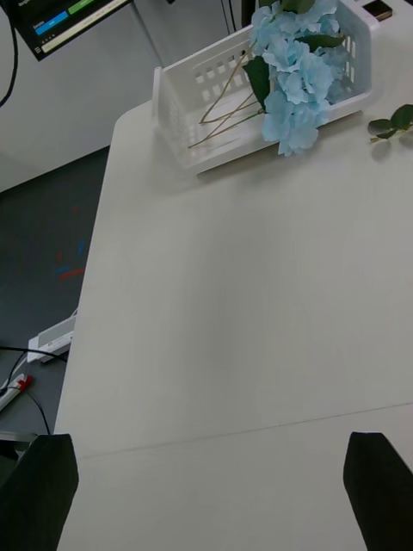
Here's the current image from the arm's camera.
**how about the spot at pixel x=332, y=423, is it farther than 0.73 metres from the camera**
no

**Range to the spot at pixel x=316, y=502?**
approx. 0.295 metres

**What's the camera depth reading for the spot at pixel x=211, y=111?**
approx. 0.739 metres

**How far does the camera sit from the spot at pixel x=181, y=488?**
approx. 0.344 metres

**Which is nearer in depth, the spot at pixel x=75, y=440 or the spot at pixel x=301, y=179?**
the spot at pixel x=75, y=440

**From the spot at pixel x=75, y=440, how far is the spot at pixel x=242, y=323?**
approx. 0.258 metres

